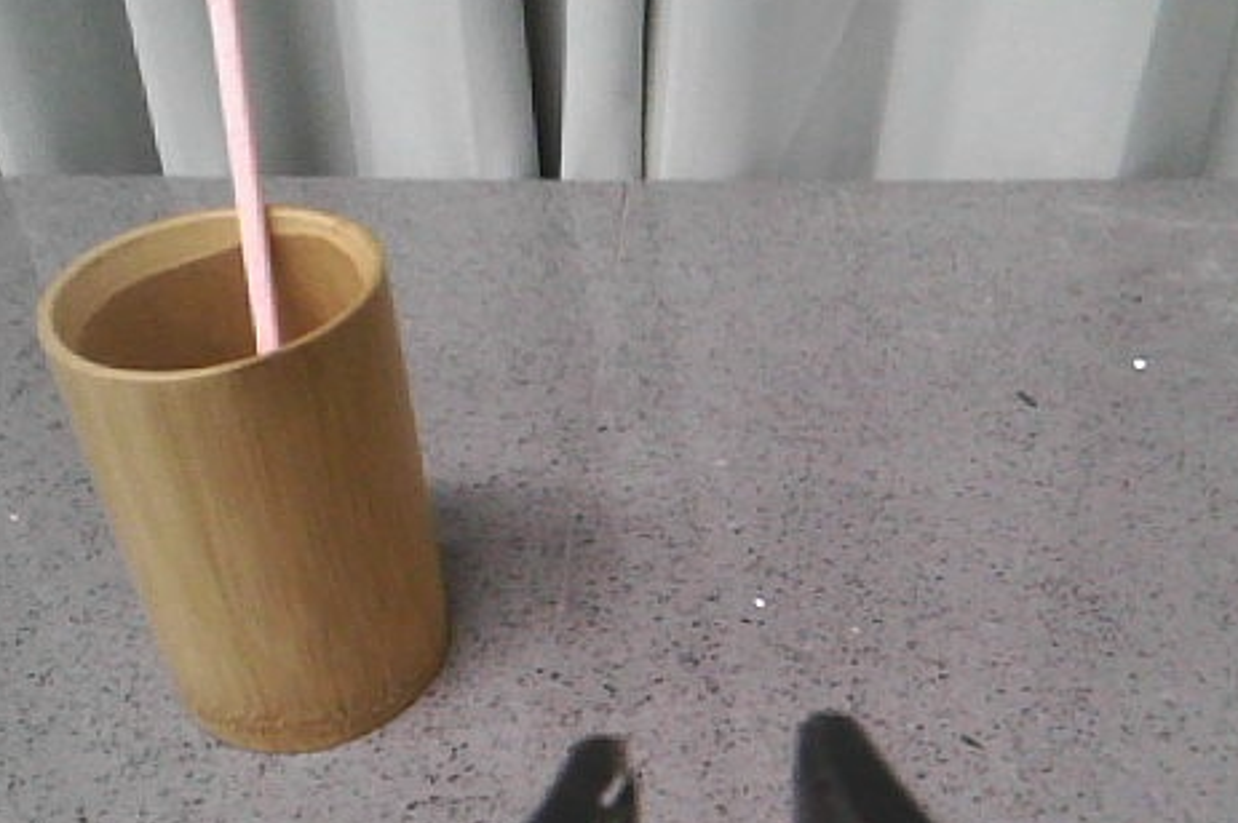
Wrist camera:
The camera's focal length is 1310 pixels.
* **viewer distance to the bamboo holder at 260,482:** 31 centimetres
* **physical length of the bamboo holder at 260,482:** 15 centimetres
